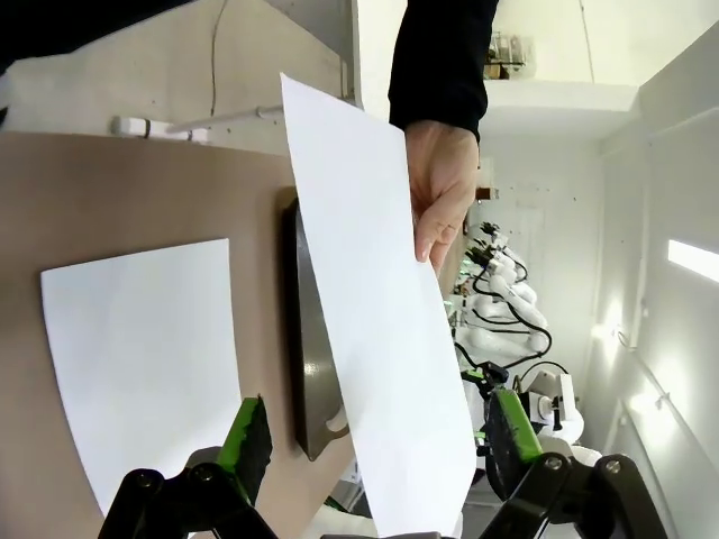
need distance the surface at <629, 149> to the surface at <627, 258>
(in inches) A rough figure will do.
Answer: 40 inches
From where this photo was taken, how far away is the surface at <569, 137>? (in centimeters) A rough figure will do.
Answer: 380 centimeters
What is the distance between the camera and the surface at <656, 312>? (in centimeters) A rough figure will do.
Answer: 264 centimeters
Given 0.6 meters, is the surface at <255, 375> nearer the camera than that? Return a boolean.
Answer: true
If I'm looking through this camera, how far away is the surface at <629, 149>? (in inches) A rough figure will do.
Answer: 118 inches
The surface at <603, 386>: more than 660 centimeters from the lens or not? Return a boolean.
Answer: false
